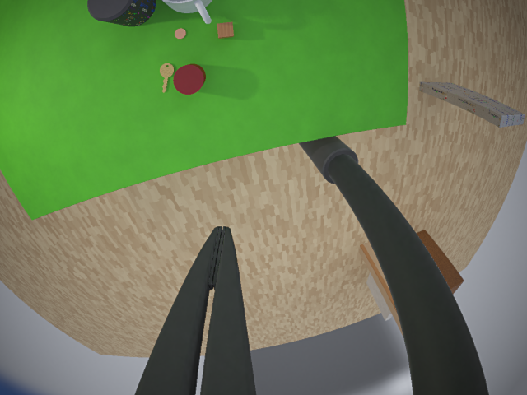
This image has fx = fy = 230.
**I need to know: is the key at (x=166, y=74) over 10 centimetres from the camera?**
yep

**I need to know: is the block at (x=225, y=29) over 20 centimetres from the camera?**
yep

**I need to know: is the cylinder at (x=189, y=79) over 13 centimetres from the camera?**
yep

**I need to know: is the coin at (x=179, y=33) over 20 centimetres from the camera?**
yep

